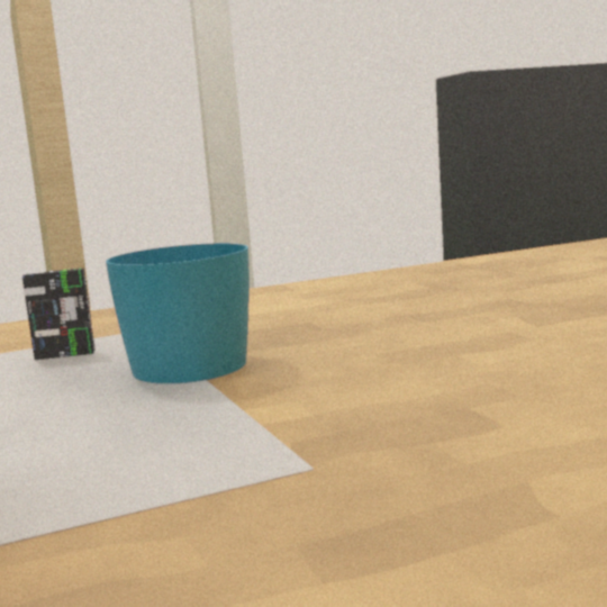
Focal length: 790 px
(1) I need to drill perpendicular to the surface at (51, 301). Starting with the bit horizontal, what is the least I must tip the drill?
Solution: 0°
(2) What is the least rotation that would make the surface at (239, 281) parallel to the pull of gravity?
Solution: 4°
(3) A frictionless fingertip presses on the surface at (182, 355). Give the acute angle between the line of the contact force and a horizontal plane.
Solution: 8°
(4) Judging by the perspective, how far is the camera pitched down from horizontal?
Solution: 11°
